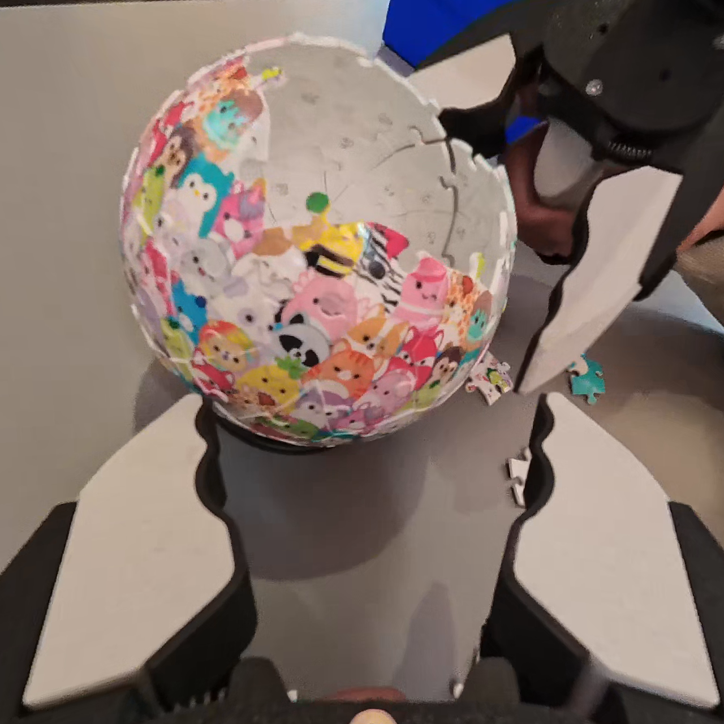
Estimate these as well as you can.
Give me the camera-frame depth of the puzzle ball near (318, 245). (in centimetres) 11.4 cm
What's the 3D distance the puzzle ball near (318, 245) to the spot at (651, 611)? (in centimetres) 9.8 cm
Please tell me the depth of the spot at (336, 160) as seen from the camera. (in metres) 0.119 m
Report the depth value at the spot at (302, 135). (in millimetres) 119 mm
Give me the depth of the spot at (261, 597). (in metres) 0.165 m
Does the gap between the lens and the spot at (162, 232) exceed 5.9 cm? yes
